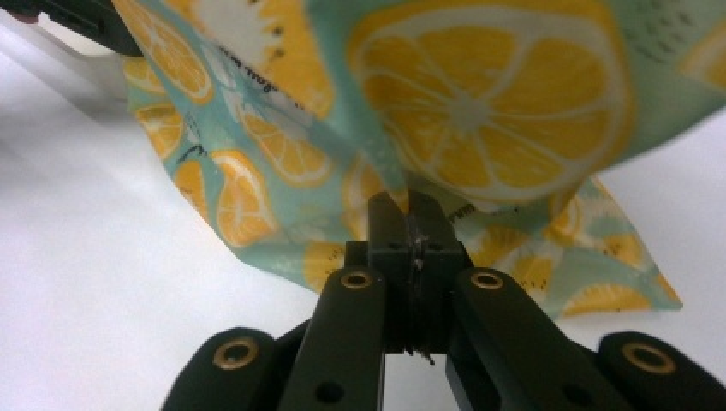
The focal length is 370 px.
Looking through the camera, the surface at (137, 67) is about 0.21 meters away.
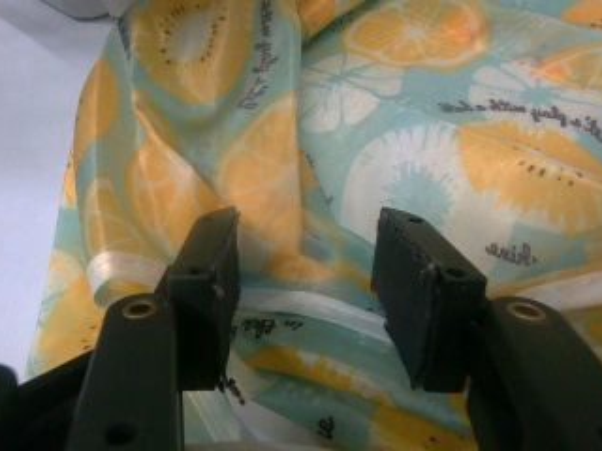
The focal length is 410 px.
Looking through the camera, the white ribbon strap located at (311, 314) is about 0.10 meters away.
